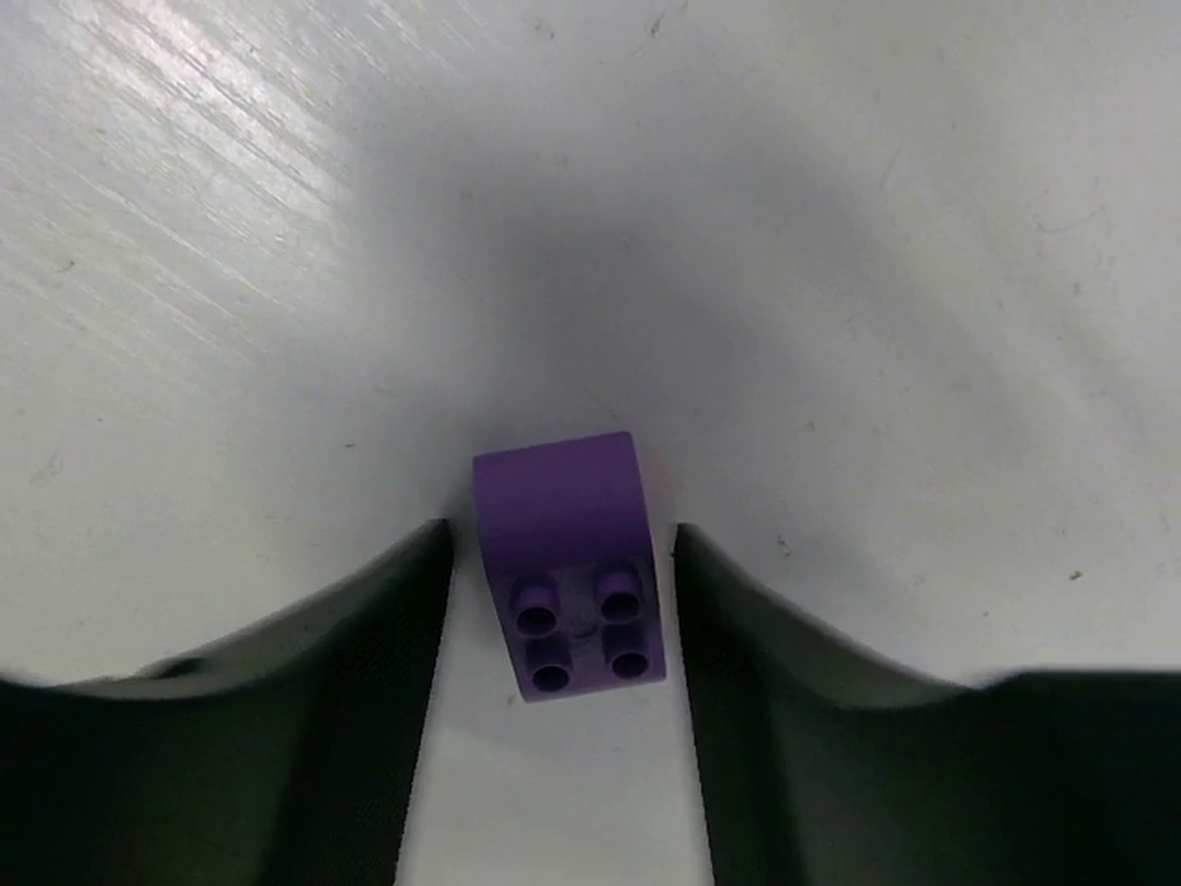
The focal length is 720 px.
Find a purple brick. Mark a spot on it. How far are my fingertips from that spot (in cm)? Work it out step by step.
Where the fingertips would meet: pixel (559, 533), depth ≈ 14.9 cm
Purple brick: pixel (560, 506), depth ≈ 12.9 cm
Forward = object depth − fingertip depth = 12.9 − 14.9 = -2.0 cm
Right of the fingertips ≈ 0.1 cm
Down from the fingertips ≈ -0.7 cm
Distance = √(forward² + right² + down²) = √((-2.0)² + 0.1² + (-0.7)²) = 2.1 cm
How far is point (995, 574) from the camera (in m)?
0.170
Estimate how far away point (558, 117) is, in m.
0.111
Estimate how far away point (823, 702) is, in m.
0.061
